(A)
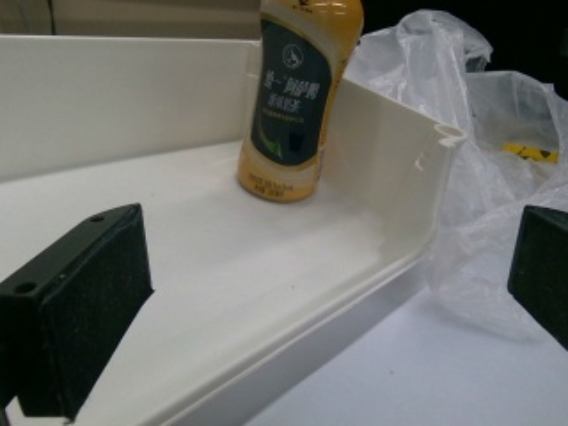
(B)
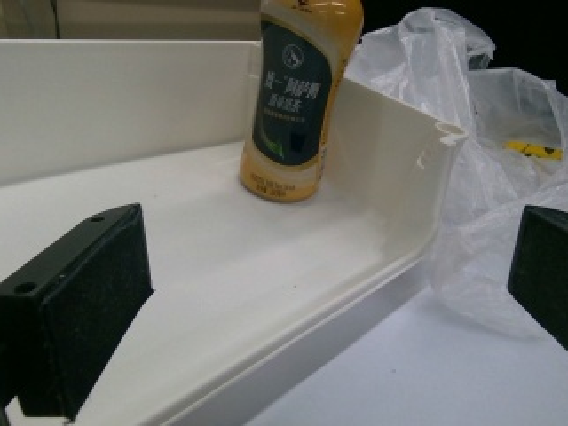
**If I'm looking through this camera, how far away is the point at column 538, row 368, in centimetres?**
19

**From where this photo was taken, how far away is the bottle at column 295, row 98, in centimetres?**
24

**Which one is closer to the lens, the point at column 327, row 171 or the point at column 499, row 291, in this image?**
point at column 499, row 291

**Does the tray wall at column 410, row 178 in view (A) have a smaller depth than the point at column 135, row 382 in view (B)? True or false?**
false

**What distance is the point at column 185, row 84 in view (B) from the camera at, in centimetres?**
29

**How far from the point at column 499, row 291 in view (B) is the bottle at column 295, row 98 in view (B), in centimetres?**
17

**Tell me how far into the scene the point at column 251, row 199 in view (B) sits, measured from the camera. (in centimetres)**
27

